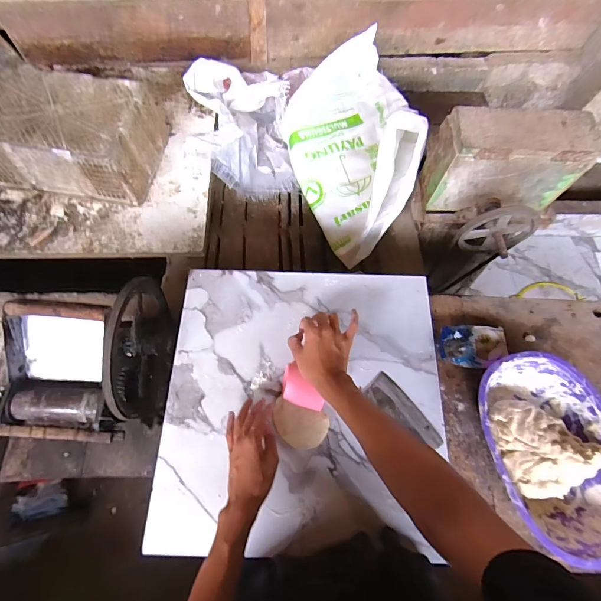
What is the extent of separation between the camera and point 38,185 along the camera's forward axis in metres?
1.04

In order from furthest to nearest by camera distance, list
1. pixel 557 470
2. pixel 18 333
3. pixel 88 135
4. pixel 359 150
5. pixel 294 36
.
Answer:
pixel 294 36
pixel 359 150
pixel 88 135
pixel 18 333
pixel 557 470

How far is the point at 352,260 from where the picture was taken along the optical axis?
1.05m

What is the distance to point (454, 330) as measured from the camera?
2.213 ft

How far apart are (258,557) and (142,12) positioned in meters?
1.59

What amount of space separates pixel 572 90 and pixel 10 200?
216.8 cm

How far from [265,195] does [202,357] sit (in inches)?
31.20

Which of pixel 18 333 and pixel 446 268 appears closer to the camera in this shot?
pixel 18 333

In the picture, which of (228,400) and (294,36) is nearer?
(228,400)

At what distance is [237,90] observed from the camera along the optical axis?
3.923 feet

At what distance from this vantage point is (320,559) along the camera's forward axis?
49.2cm

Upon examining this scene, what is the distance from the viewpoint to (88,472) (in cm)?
78.6

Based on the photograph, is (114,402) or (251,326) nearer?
(114,402)

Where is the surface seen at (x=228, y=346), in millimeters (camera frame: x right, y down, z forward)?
(-138, 89, 666)

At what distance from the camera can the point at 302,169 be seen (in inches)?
44.28

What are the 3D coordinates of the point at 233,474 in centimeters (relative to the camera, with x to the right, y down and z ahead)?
(-9.7, 25.2, 50.1)

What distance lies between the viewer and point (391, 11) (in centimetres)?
124.1

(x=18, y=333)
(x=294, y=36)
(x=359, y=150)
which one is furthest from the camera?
(x=294, y=36)

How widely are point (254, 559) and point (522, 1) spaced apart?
186.5 cm

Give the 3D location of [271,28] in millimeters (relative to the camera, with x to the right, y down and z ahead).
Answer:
(-106, -982, 1249)

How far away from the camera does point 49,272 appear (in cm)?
96.8

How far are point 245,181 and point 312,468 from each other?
3.284ft

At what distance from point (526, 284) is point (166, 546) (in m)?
1.87
